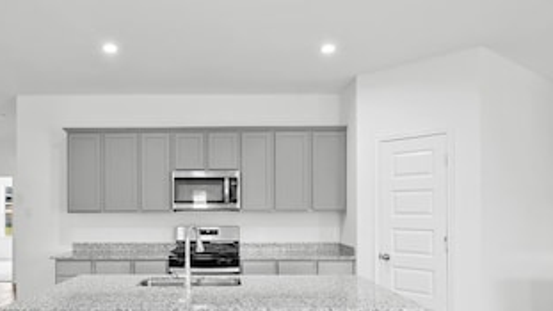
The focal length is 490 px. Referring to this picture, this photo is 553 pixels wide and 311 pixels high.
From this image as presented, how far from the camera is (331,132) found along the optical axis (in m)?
5.50

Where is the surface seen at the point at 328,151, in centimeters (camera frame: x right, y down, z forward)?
(54, -2, 547)

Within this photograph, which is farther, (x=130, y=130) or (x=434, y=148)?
(x=130, y=130)

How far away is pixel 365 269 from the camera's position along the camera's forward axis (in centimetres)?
477

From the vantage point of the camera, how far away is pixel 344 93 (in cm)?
561

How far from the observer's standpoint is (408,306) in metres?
2.50

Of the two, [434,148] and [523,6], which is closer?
[523,6]

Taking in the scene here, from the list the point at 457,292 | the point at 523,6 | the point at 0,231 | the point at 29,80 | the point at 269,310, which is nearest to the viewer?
the point at 269,310

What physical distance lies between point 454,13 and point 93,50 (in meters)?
2.83

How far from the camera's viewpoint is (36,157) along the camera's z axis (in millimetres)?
5455

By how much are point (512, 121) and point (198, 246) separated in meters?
3.27

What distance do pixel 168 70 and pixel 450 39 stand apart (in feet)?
8.16

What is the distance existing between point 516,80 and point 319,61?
164 cm

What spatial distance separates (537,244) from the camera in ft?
13.8

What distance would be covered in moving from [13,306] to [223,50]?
269 centimetres

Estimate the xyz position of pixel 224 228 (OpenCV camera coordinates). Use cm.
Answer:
(-61, 85, 553)

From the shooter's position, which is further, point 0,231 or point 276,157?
point 0,231

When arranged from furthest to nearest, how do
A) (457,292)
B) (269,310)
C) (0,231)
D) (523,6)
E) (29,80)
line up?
(0,231)
(29,80)
(457,292)
(523,6)
(269,310)

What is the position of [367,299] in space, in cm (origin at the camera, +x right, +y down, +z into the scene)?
(47, 77, 259)

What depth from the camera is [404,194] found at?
15.2 ft

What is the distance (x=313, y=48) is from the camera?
426cm

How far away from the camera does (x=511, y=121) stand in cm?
431

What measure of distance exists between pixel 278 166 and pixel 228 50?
1608 millimetres
